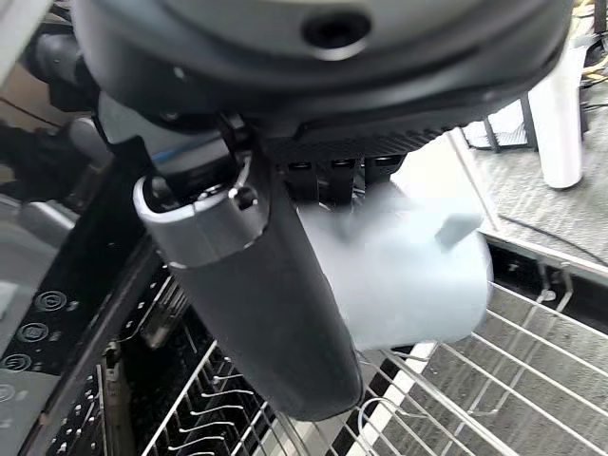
Operator: Does the spot at pixel (123, 163) sit beyond the 100 mm mark from the camera? Write 1 for yes and 0 for no.
Robot: 1
Operator: Does the spot at pixel (462, 237) fall at a range of less than 60 mm from the camera? Write 1 for yes and 0 for no.
Robot: 0
Operator: Which is at a greater distance from the camera, the spot at pixel (570, 158) or the spot at pixel (255, 150)?
Robot: spot at pixel (570, 158)
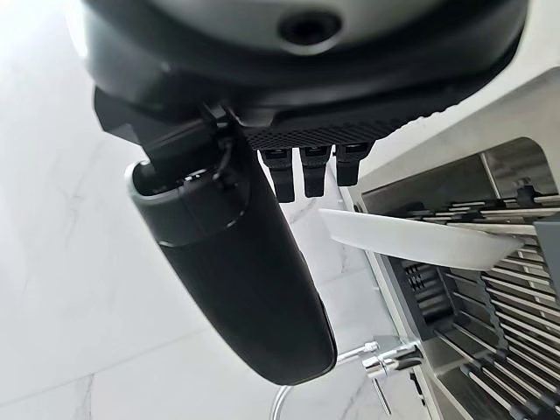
Operator: Does the spot at pixel (430, 361) sit beyond the 300 mm mark from the camera? Write 1 for yes and 0 for no.
Robot: 1
Operator: Does the spot at pixel (292, 400) fall at a range of less than 300 mm from the camera? Write 1 for yes and 0 for no.
Robot: 0
Operator: Which is at a greater distance from the camera, the spot at pixel (207, 334) or the spot at pixel (509, 343)?
Robot: spot at pixel (207, 334)
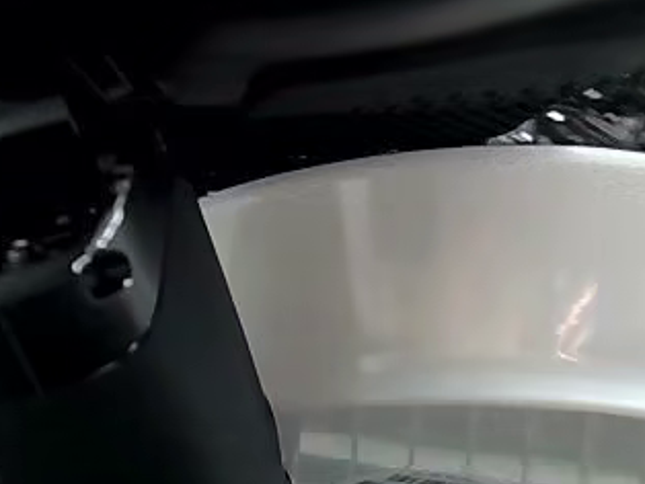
Operator: Does the spot at pixel (229, 439) sit beyond the 200 mm mark from the camera? Write 1 for yes and 0 for no.
Robot: 0
Operator: Does the spot at pixel (358, 281) fall at a range of less than 65 mm from the camera? Write 1 for yes and 0 for no.
Robot: 0
Operator: Which is at a greater distance from the camera, the spot at pixel (518, 89) or the spot at pixel (551, 224)?
Robot: spot at pixel (551, 224)
